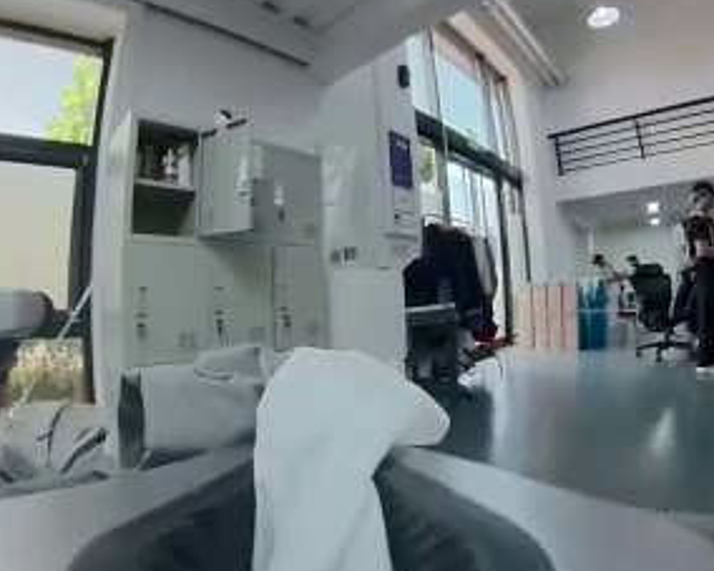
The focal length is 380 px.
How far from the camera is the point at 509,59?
5.025m

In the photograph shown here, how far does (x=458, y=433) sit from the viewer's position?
89.01 inches

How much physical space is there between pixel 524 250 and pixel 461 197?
1.769m

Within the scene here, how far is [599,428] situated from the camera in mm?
2113

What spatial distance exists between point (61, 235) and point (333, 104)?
2.006 metres

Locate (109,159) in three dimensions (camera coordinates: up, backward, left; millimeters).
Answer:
(533, -1389, 1064)

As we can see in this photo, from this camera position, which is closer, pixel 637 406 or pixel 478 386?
pixel 637 406

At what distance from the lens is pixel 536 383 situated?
3.367m

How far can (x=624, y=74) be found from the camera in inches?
175.31

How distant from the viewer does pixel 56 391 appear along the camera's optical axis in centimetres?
161.1

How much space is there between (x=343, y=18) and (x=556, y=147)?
4530mm

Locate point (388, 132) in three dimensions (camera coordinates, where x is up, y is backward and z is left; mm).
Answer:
(1289, -3067, -280)

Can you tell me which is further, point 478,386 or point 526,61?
point 526,61

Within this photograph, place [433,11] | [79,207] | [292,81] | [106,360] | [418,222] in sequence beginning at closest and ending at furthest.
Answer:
[106,360] → [79,207] → [433,11] → [292,81] → [418,222]

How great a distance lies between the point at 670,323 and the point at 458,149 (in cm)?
319.0

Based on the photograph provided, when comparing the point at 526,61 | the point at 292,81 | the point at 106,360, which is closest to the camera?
the point at 106,360

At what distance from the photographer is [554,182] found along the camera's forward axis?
550.0 cm

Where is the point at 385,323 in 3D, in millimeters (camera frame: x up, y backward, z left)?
(-211, -2126, -162)

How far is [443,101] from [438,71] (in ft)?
1.408

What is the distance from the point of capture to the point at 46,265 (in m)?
1.578

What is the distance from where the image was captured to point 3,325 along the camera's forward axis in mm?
141

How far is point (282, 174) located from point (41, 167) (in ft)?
4.173

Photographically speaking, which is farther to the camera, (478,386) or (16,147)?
(478,386)
